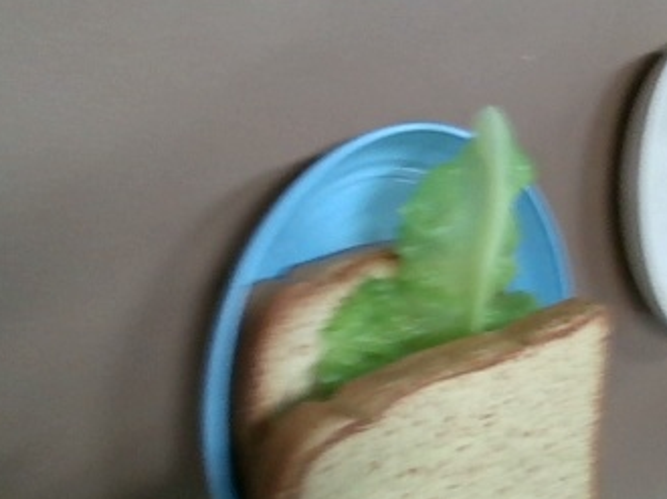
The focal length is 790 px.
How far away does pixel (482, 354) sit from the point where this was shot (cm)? Approximately 28.1 centimeters.
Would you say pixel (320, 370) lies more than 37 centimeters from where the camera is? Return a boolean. False
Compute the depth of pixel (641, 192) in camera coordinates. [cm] Approximately 42.3 centimeters.
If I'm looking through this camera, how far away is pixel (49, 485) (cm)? Approximately 24.6 centimeters.
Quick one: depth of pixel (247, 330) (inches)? Approximately 10.7 inches.
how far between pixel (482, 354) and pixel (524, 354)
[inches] Approximately 0.7 inches.
